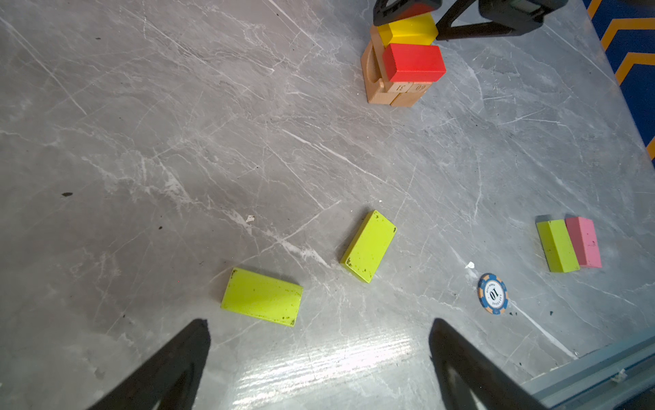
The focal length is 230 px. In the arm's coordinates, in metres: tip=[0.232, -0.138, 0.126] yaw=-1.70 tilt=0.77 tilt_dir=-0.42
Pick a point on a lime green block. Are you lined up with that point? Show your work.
Lime green block: at (262, 296)
Going straight down, the gripper lands at: (283, 301)
Error right in the picture ≈ -0.018 m
Error up in the picture ≈ 0.004 m
Picture right, in the arm's axes = (cos(yaw), sin(yaw)) = (cos(-1.70), sin(-1.70)) = (-0.129, -0.992)
Picture up, in the arm's axes = (-sin(yaw), cos(yaw)) = (0.992, -0.129)
Move = error right × picture right + error up × picture up = -0.018 × (-0.129, -0.992) + 0.004 × (0.992, -0.129) = (0.006, 0.017) m
Goal = tip + move = (0.232, -0.138) + (0.006, 0.017) = (0.238, -0.121) m
Length of the move = √(0.006² + 0.017²) = 0.018 m
Lined up (within 0.02 m)? 0.018 < 0.02, so yes
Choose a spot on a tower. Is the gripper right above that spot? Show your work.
Tower: at (403, 71)
Going straight down, the gripper lands at: (283, 301)
Error right in the picture ≈ 0.101 m
Error up in the picture ≈ 0.194 m
Picture right, in the arm's axes = (cos(yaw), sin(yaw)) = (cos(-1.70), sin(-1.70)) = (-0.129, -0.992)
Picture up, in the arm's axes = (-sin(yaw), cos(yaw)) = (0.992, -0.129)
Move = error right × picture right + error up × picture up = 0.101 × (-0.129, -0.992) + 0.194 × (0.992, -0.129) = (0.179, -0.125) m
Goal = tip + move = (0.232, -0.138) + (0.179, -0.125) = (0.411, -0.263) m
Length of the move = √(0.179² + (-0.125)²) = 0.218 m
Lined up (within 0.02 m)? 0.218 ≥ 0.02, so no
